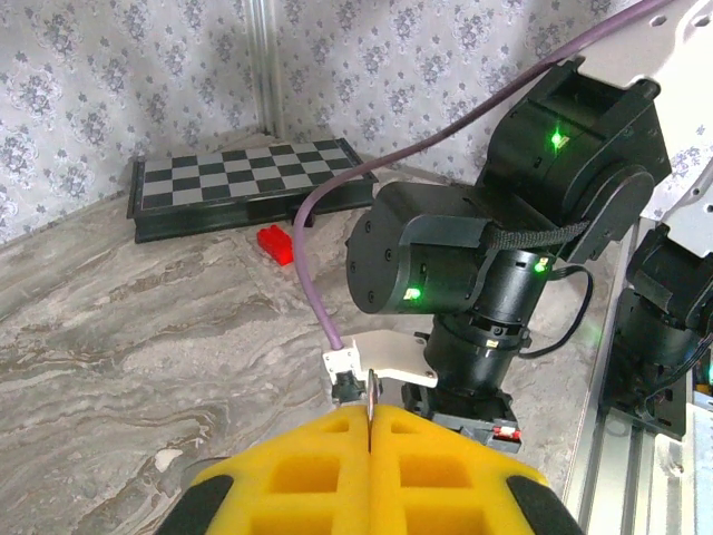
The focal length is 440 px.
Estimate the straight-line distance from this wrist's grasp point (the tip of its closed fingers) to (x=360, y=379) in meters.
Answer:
0.19

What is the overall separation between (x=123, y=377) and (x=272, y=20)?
72.8 centimetres

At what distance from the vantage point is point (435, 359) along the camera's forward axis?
28.4 cm

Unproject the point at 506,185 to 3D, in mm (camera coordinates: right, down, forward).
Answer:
(84, -48, 255)

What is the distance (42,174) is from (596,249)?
27.85 inches

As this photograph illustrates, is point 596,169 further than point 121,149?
No

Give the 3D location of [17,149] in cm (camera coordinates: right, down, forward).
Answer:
(-46.4, -15.9, 58.2)

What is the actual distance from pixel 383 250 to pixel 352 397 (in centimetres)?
11.3

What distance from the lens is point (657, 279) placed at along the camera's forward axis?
38.4cm

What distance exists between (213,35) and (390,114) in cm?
35.3

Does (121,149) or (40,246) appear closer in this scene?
(40,246)

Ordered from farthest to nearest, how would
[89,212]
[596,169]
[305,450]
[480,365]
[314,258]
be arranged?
[89,212]
[314,258]
[480,365]
[596,169]
[305,450]

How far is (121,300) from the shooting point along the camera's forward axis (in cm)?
50.6

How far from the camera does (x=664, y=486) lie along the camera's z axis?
352 mm

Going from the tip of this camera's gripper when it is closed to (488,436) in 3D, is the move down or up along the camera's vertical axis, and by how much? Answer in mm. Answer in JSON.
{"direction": "down", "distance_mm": 69}

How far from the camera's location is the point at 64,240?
596 millimetres

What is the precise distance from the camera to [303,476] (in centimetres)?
7.3

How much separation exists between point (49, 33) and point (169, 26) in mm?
192

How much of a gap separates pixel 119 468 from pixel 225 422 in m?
0.09

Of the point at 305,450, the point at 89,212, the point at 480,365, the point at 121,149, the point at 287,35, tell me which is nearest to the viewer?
the point at 305,450

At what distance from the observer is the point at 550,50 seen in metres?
0.64

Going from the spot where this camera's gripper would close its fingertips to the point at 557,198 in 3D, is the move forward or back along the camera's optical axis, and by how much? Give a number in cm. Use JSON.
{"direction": "forward", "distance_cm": 12.7}

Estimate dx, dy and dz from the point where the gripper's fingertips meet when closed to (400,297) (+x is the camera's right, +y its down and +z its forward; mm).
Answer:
(18, -21, 128)

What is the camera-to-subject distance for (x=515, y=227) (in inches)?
8.77

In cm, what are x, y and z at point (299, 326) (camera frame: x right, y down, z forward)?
(-6.9, 6.3, 48.1)

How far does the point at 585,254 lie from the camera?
23.3cm

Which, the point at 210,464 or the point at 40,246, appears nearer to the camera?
the point at 210,464
